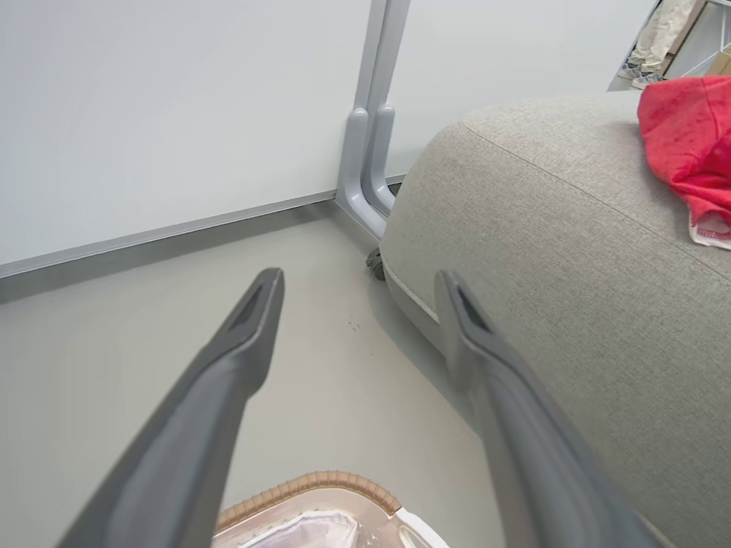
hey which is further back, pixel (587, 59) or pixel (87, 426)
pixel (587, 59)
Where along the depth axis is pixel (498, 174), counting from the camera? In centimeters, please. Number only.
38.0
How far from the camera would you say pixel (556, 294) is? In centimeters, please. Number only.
34.9
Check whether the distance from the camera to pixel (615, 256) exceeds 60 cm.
no
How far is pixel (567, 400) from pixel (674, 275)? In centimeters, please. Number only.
14.8
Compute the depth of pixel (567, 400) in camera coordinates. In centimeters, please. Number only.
37.0
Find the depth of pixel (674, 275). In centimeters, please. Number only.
29.4
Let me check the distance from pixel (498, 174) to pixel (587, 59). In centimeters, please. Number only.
87.5
